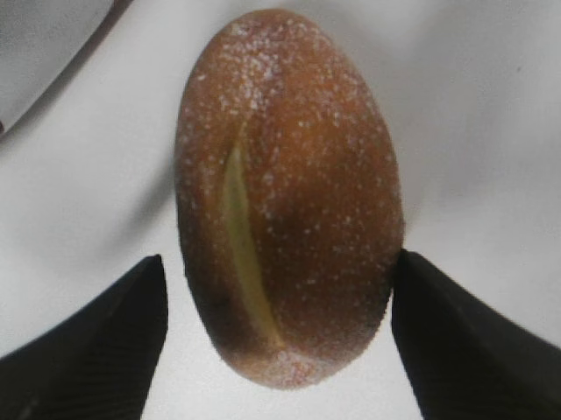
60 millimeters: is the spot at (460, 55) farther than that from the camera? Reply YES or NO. YES
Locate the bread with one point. (289, 197)
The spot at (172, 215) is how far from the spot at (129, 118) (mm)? Approximately 44 millimeters
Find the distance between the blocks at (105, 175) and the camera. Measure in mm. This photo doesn't show any blocks.
